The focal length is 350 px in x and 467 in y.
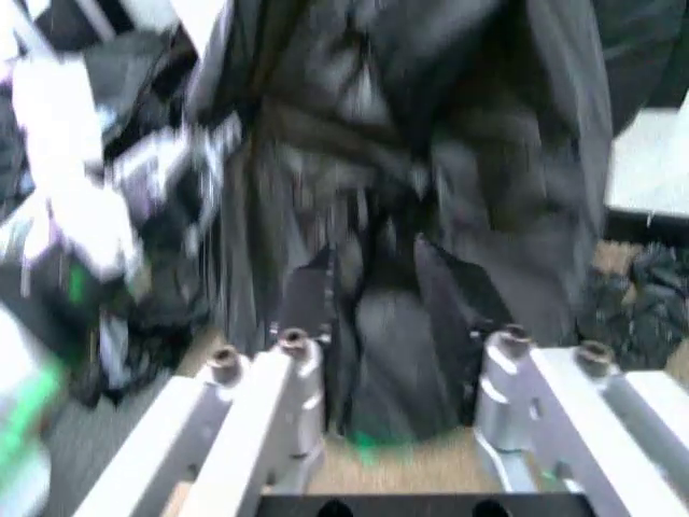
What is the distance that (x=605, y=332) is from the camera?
1.598 ft

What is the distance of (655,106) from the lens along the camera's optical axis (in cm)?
36.6

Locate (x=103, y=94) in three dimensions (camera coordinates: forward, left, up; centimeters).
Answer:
(75.6, 51.6, 27.3)

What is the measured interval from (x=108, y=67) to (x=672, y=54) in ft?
3.167

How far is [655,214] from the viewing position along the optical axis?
0.489 m

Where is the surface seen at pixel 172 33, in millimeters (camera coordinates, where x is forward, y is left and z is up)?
(865, 417, 425)

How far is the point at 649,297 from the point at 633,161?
149 mm

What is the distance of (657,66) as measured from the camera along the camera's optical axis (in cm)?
34.3

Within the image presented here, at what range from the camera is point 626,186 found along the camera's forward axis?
483mm

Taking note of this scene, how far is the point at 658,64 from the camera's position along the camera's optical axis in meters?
0.342

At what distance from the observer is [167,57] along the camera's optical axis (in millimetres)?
805

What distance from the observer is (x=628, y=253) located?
1.727ft

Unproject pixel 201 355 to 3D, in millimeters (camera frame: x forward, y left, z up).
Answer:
(736, 292, -152)

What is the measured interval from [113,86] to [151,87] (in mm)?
76

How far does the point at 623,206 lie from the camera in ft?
1.651
